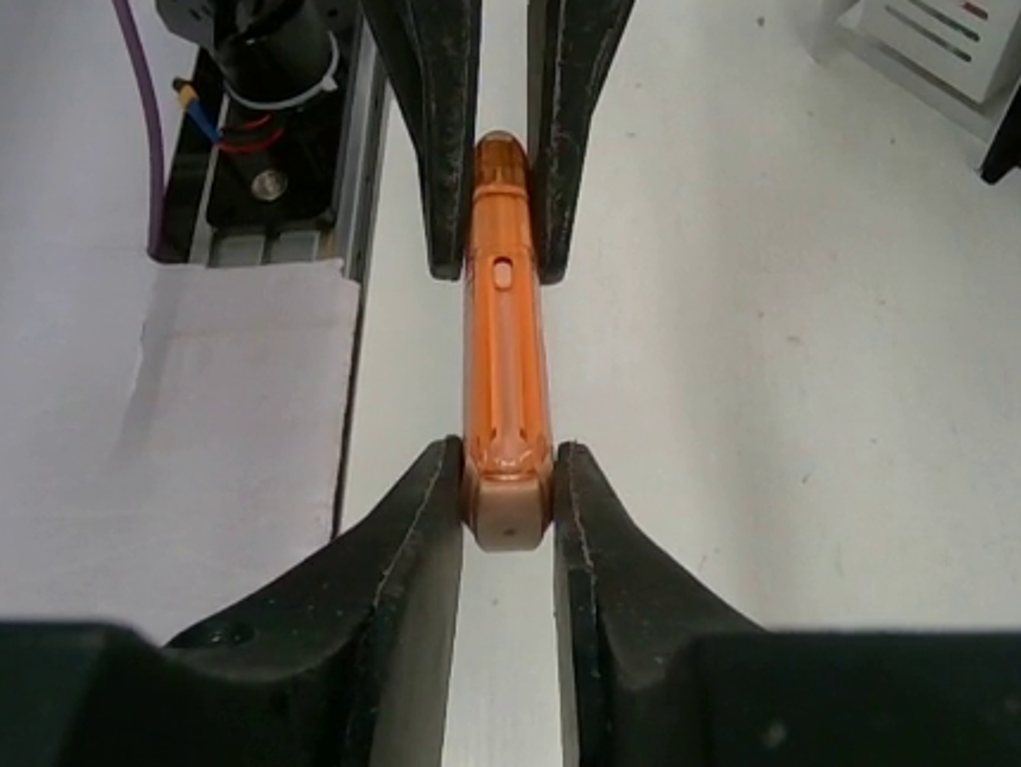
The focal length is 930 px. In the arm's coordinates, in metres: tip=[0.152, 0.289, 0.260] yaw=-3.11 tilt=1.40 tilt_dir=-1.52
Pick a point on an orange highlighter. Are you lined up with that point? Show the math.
Orange highlighter: pixel (511, 459)
Where the gripper would land, going straight down: (512, 464)
Gap right in the picture ≈ 0.002 m
Gap up in the picture ≈ -0.006 m
Picture right, in the arm's axes = (cos(yaw), sin(yaw)) = (cos(-3.11), sin(-3.11)) = (-1.000, -0.032)
Picture up, in the arm's axes = (-sin(yaw), cos(yaw)) = (0.032, -1.000)
Move = gap right × picture right + gap up × picture up = 0.002 × (-1.000, -0.032) + (-0.006) × (0.032, -1.000) = (-0.002, 0.006) m
Goal = tip + move = (0.152, 0.289) + (-0.002, 0.006) = (0.150, 0.295) m
Length of the move = √((-0.002)² + 0.006²) = 0.006 m
Lined up (within 0.02 m)? 0.006 < 0.02, so yes
